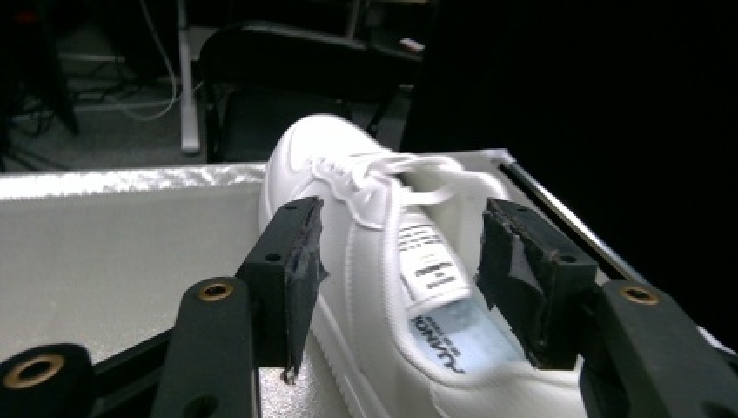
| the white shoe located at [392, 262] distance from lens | 13.3 cm |
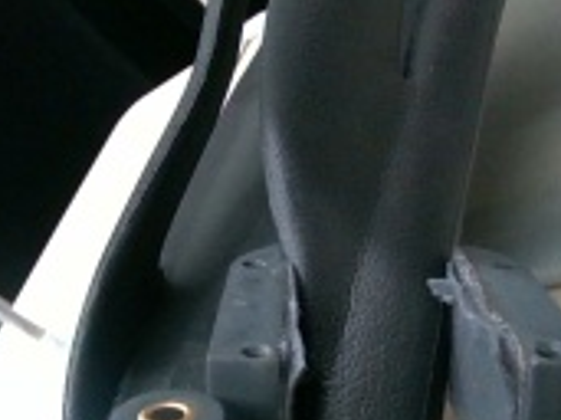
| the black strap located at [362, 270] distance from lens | 10.1 cm |
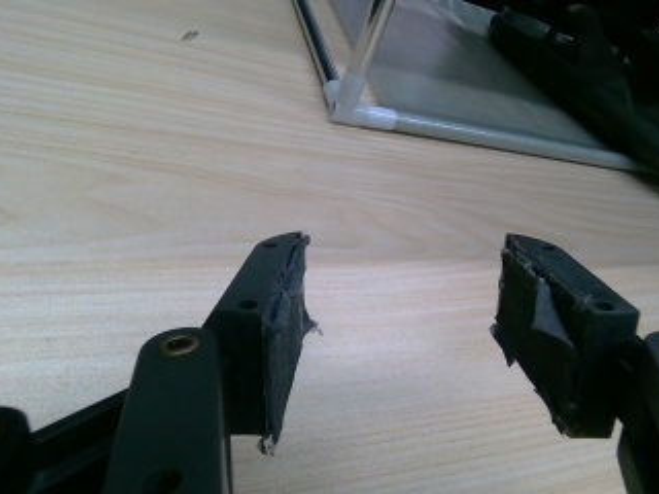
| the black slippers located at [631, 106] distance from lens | 30.3 cm |
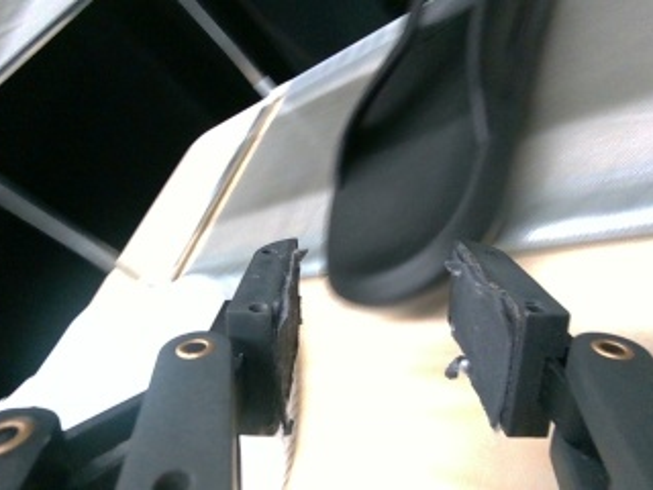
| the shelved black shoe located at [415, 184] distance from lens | 18.5 cm |
